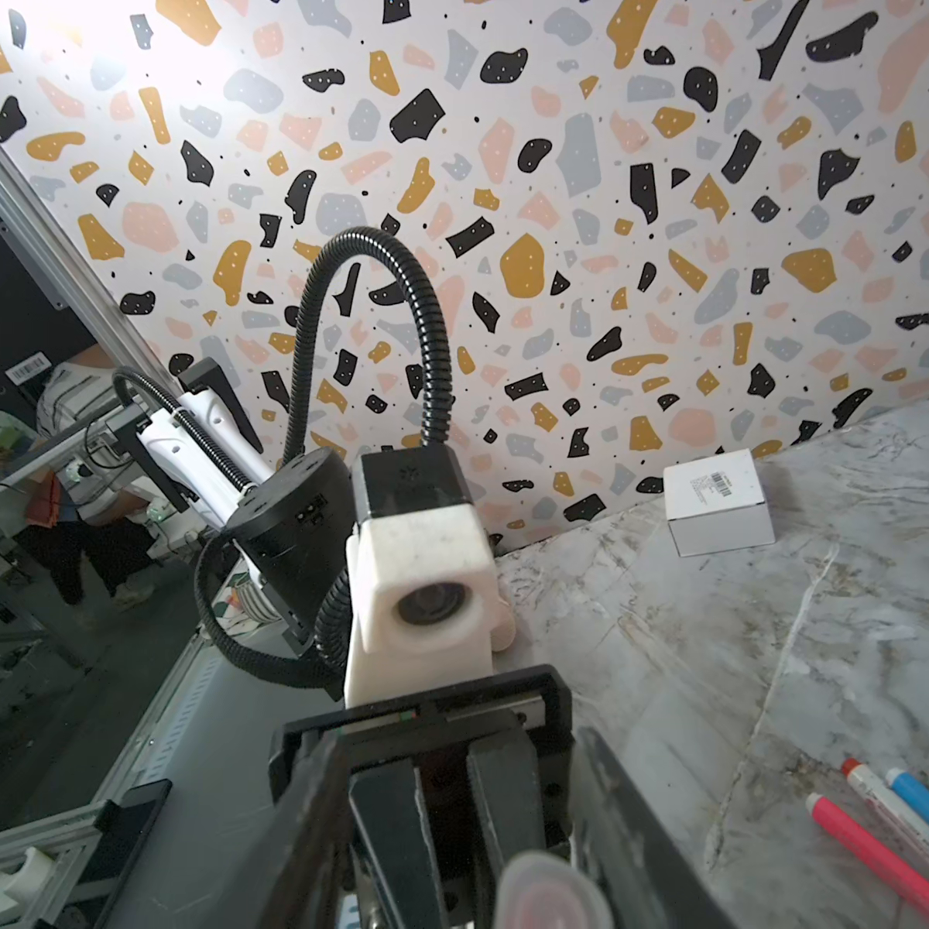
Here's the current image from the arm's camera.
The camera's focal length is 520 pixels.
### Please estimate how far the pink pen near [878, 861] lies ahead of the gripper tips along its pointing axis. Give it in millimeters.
About 112 mm.

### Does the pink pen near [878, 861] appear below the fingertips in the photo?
Yes.

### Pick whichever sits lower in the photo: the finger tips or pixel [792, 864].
Pixel [792, 864].

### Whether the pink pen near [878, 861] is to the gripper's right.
Yes.

